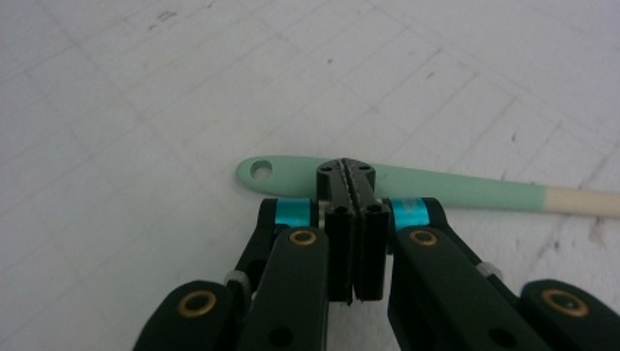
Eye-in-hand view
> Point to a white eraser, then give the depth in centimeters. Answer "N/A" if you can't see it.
N/A
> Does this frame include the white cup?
Nope.
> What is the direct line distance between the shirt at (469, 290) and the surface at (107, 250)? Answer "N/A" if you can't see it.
N/A
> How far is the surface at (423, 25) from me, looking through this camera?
15.5 centimetres.
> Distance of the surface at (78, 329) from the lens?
9.6 centimetres.
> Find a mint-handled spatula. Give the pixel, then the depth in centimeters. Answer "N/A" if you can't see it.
(439, 189), 9.8 centimetres
